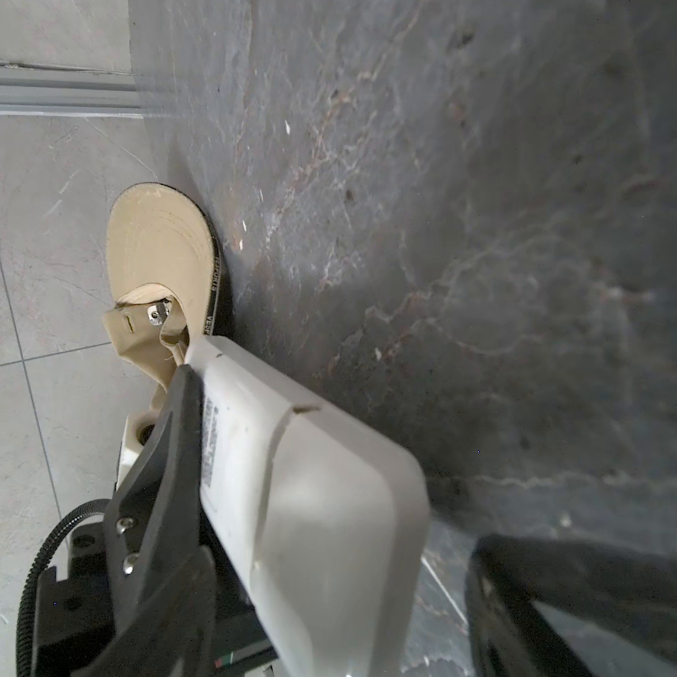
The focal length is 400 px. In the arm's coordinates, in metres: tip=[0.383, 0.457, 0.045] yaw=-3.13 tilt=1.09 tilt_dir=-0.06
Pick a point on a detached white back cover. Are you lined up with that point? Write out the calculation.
Detached white back cover: pixel (281, 515)
Going straight down, the gripper lands at: (435, 518)
Error right in the picture ≈ -0.011 m
Error up in the picture ≈ 0.010 m
Picture right, in the arm's axes = (cos(yaw), sin(yaw)) = (cos(-3.13), sin(-3.13)) = (-1.000, -0.012)
Picture up, in the arm's axes = (-sin(yaw), cos(yaw)) = (0.012, -1.000)
Move = error right · picture right + error up · picture up = -0.011 · (-1.000, -0.012) + 0.010 · (0.012, -1.000) = (0.011, -0.010) m
Target = tip + move = (0.383, 0.457) + (0.011, -0.010) = (0.394, 0.447) m
Length of the move = √(0.011² + (-0.010)²) = 0.015 m
Lined up (within 0.02 m)? 0.015 < 0.02, so yes
